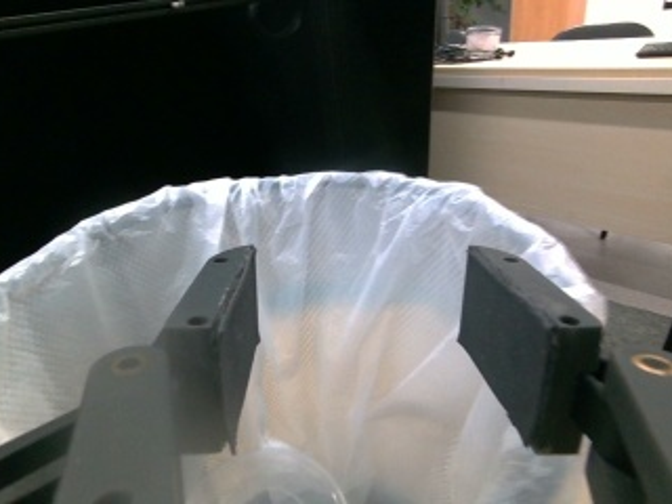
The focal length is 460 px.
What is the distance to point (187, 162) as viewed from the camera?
4.908 feet

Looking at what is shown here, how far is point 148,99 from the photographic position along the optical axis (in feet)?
4.391

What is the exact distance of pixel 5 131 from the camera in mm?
1084

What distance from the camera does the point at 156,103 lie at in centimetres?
136.1

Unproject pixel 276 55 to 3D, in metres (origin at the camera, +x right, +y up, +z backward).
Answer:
(-0.220, 0.714, -1.649)

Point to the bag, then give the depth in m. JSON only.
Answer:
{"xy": [339, 261], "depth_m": 0.264}

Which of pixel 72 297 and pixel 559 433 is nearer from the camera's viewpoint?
pixel 559 433

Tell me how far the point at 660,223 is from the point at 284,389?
1.594 m

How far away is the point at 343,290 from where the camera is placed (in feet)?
0.869

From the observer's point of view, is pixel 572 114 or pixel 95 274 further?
pixel 572 114

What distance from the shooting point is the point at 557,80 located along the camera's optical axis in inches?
57.28

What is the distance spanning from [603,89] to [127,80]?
1398 mm

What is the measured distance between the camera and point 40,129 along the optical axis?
1.140 meters

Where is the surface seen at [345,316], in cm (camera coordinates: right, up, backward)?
(0.5, -3.7, -26.6)

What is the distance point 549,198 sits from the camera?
1.675 metres

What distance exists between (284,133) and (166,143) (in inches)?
20.16

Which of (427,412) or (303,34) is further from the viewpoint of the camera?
(303,34)

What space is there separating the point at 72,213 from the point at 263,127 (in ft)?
2.426
